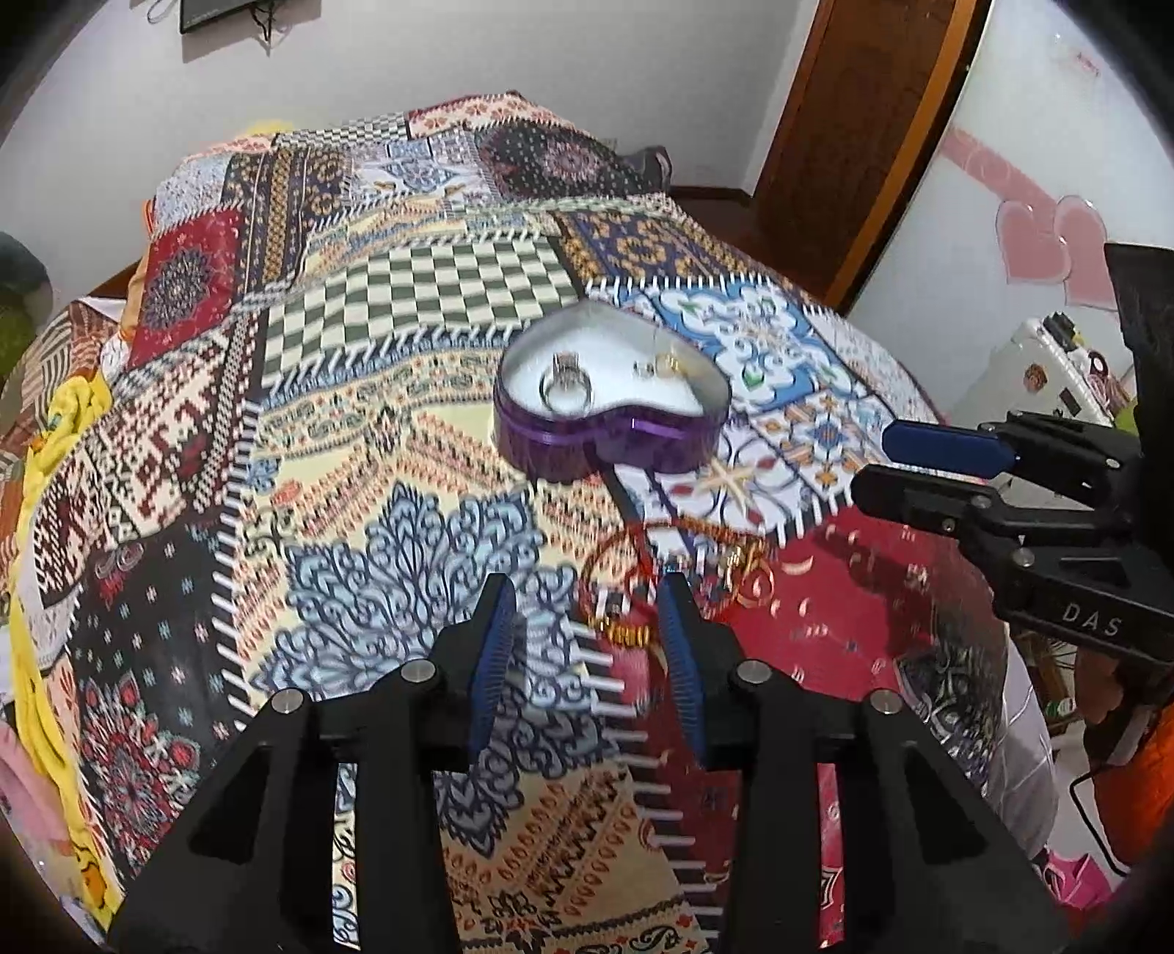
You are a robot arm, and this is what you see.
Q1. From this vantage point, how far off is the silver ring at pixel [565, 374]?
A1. 19.0 cm.

